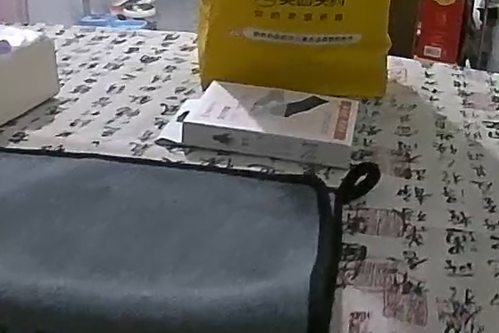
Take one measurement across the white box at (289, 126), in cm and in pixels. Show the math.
Actual span ≈ 13.7 cm
Edge pixels: (180, 111), (354, 136)
Span in pixels = √((354 − 180)² + (136 − 111)²) = 176 px
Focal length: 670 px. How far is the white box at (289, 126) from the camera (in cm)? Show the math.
Distance from the camera = focal length × actual span ÷ span in pixels = 670 × 13.7 ÷ 176 = 52.2 cm
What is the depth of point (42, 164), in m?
0.468
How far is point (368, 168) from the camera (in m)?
0.446
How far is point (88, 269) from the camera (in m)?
0.353
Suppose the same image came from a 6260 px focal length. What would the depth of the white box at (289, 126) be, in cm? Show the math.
Distance from the camera = focal length × actual span ÷ span in pixels = 6260 × 13.7 ÷ 176 = 487.3 cm
